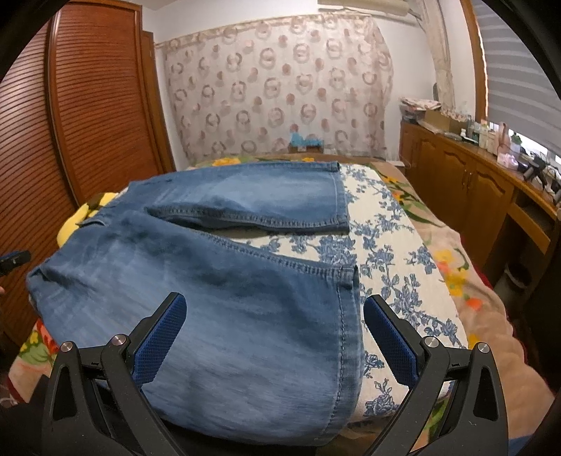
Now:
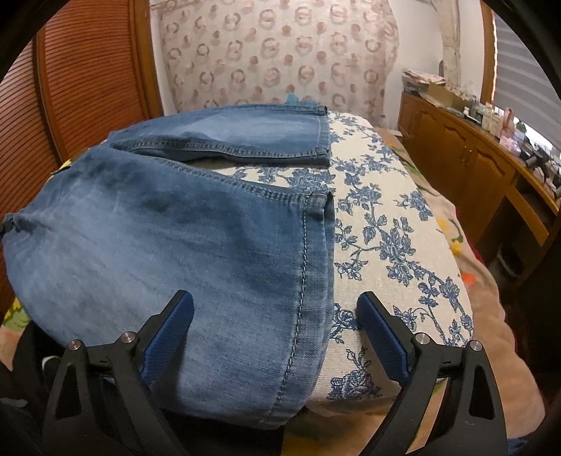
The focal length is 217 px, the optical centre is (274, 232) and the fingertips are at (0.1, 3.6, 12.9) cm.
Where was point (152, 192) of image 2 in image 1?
[207, 268]
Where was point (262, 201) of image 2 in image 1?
[304, 276]
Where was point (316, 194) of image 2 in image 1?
[345, 268]
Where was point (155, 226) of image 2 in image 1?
[213, 297]
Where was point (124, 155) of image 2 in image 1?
[168, 227]
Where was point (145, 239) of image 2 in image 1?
[204, 308]
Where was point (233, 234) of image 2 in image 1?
[287, 305]
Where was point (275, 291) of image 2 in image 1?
[323, 347]
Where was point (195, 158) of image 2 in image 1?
[230, 226]
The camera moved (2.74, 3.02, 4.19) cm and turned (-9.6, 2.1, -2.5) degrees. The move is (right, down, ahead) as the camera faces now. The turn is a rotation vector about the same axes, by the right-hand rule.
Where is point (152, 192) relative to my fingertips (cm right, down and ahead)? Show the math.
Same point in image 1: (207, 268)
Lens distortion: too large to triangulate
Estimated depth: about 15.7 cm
Right of the camera: about -10.2 cm
Down from the camera: about -3.3 cm
Offset = (right, down, depth) - fingertips = (-10.2, -3.3, 15.7) - (0.1, 3.6, 12.9) = (-10.3, -6.9, 2.8) cm
Is that point where the fingertips would close? no
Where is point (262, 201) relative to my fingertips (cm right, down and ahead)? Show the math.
Same point in image 1: (304, 276)
Lens distortion: small
Without the rotation = (304, 276) rotated by (9.6, -2.1, 2.5) degrees = (294, 240)
Shift in y = 240 - 201 = 39 px
Pixels from centre = 240 - 232 = 8 px
Depth = (focal length * move down - pixels from centre * move ahead) / shift = (217 * 3.02 - 8 * 4.19) / 39 = (655.34 - 33.52) / 39 = 621.82 / 39 = 15.9 cm
Right of the camera = (x - centre x) * depth / focal length = (262 - 274) * 15.9 / 217 = -0.9 cm
Down from the camera = (y - centre y) * depth / focal length = (201 - 232) * 15.9 / 217 = -2.3 cm
Offset = (right, down, depth) - fingertips = (-0.9, -2.3, 15.9) - (0.1, 3.6, 12.9) = (-1.0, -5.9, 3.0) cm
Is that point where the fingertips would close? no
